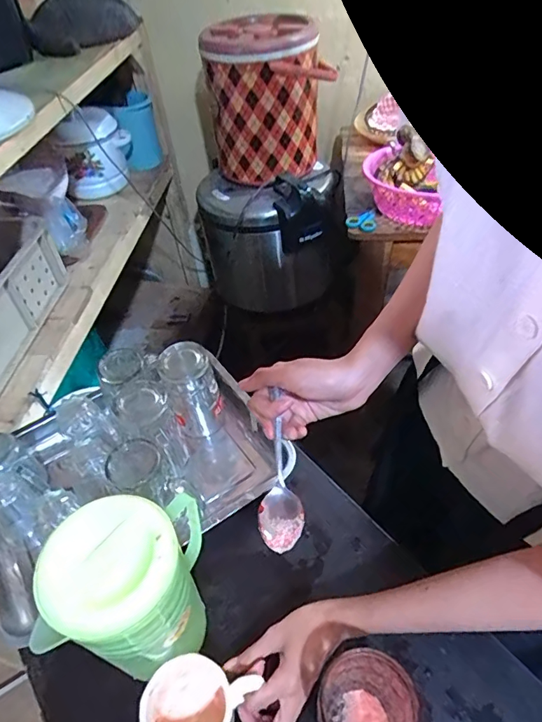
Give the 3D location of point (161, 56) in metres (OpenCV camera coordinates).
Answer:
(-0.294, -0.814, 1.287)

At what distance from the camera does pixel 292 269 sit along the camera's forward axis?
4.231 feet

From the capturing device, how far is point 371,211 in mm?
993

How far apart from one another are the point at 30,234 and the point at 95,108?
0.513 metres

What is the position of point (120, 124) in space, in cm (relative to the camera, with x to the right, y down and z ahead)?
(-39.0, -61.1, 123.8)

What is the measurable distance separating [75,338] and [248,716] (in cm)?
71.9

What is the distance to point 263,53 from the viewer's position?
105.7cm

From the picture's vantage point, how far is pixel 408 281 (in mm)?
454

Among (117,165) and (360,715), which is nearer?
(360,715)

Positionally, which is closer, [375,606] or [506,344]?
[506,344]

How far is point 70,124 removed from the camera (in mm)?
1104

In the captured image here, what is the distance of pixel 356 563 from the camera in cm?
54.8

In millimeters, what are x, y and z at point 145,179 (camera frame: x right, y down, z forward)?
(-336, -487, 1283)

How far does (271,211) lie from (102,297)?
470 mm

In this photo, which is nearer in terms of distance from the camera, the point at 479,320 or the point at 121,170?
the point at 479,320

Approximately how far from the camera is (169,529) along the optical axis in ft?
1.243

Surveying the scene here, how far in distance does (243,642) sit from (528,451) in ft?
1.160

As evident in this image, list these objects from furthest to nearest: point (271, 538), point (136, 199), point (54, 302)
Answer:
1. point (136, 199)
2. point (54, 302)
3. point (271, 538)

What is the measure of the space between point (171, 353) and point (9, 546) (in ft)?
1.026

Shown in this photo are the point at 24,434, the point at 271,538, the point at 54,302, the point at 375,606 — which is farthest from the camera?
the point at 54,302

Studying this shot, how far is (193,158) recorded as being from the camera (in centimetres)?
155.4

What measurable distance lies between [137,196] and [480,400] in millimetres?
1099

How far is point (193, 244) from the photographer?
163.3cm
